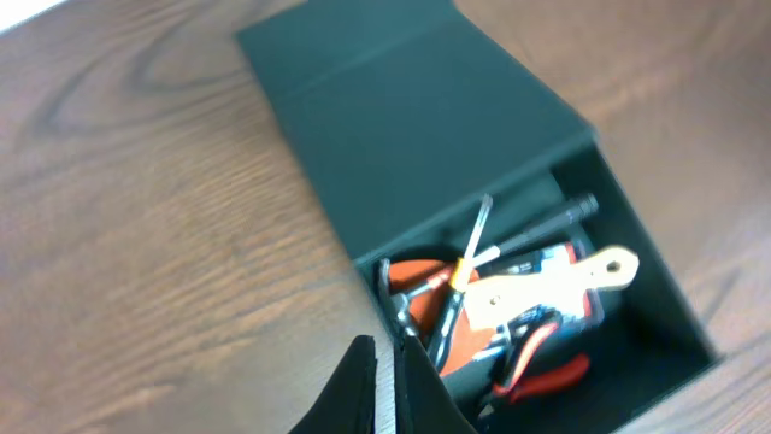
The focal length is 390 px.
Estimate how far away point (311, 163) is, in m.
0.306
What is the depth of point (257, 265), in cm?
33.7
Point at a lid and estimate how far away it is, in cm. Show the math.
Position in the image: (418, 116)
Endpoints: (294, 151), (496, 45)
Apparent size = sqrt((496 - 294)**2 + (151 - 45)**2) = 228 px
Actual size ~ 19.6 cm
Depth = focal length * actual size / apparent size = 390 * 19.6 / 228 = 33.5 cm
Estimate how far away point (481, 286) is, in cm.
30.2
